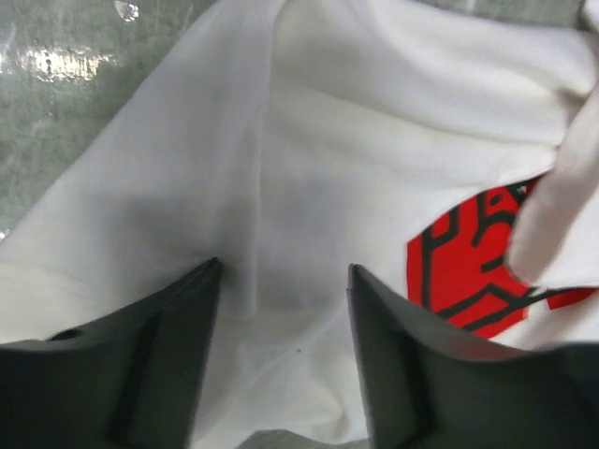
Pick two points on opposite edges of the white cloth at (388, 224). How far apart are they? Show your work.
Actual size ≈ 27.1 cm
Opposite edges: (19, 224), (592, 224)
Apparent size = 592 - 19 = 573 px
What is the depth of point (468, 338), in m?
0.076
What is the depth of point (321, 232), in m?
0.175
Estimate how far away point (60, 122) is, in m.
0.125
